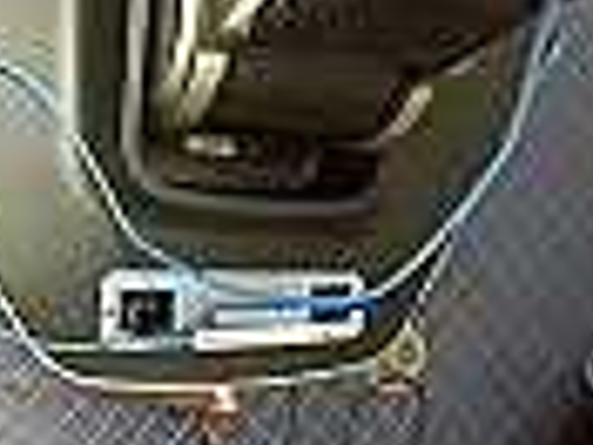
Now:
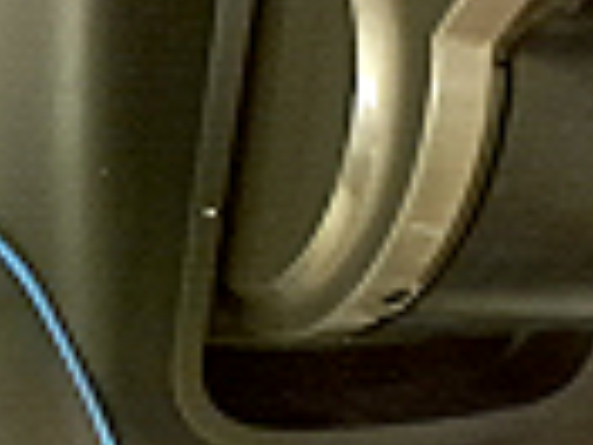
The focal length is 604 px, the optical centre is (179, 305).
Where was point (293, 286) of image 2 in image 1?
[171, 82]
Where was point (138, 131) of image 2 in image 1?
[100, 29]
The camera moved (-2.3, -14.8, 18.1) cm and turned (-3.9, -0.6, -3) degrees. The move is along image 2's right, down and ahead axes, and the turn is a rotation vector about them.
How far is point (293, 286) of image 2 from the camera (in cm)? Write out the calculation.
Same point in image 1: (171, 82)
Lens distortion: small
Corrected for the turn = (171, 82) rotated by (3.9, 0.6, 3) degrees = (190, 34)
Parallax in y = 34 - 286 = -252 px
Pixels from centre = 34 - 305 = -271 px
Depth = (focal length * move down - pixels from centre * move ahead) / parallax = (604 * (-14.8) - (-271) * 18.1) / (-252) = (-8939.2 - (-4905.1)) / (-252) = -4034.1 / (-252) = 16.0 cm
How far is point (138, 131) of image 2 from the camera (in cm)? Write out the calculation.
Same point in image 1: (100, 29)
Lens distortion: small
Corrected for the turn = (100, 29) rotated by (3.9, 0.6, 3) degrees = (120, -26)
Parallax in y = -26 - 131 = -157 px
Pixels from centre = -26 - 305 = -331 px
Depth = (focal length * move down - pixels from centre * move ahead) / parallax = (604 * (-14.8) - (-331) * 18.1) / (-157) = (-8939.2 - (-5991.1)) / (-157) = -2948.1 / (-157) = 18.8 cm
